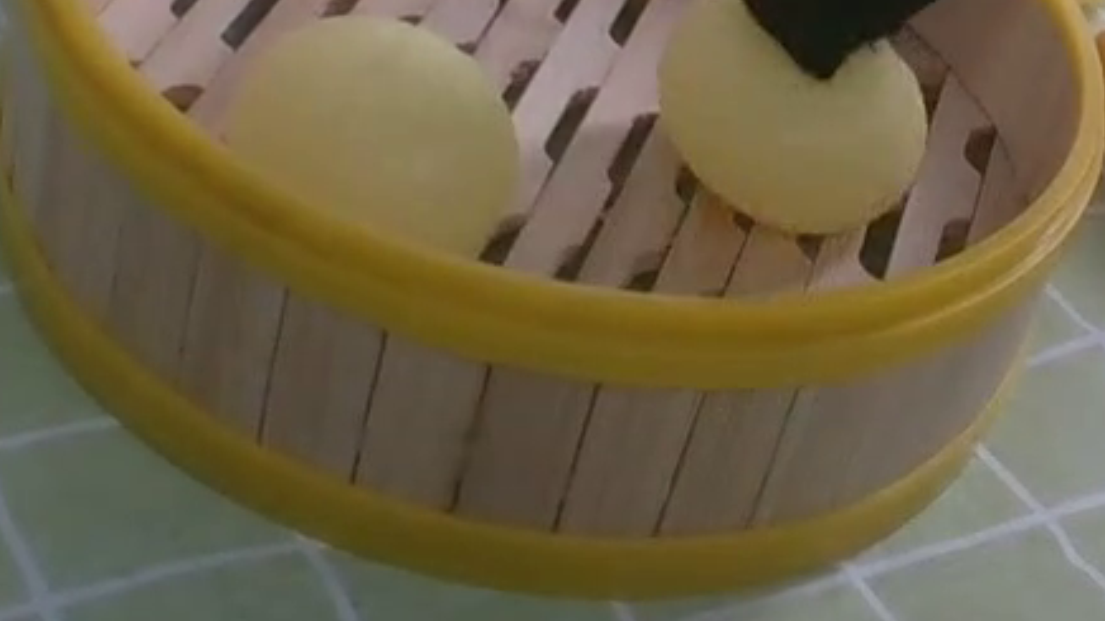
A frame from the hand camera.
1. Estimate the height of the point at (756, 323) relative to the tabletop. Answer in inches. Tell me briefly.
It's 2.5 inches up.
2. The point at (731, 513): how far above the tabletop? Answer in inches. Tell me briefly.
Its height is 0.8 inches.
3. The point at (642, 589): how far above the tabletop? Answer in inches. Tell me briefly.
Its height is 0.0 inches.
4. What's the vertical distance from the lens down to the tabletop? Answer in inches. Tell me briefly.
It's 11.6 inches up.
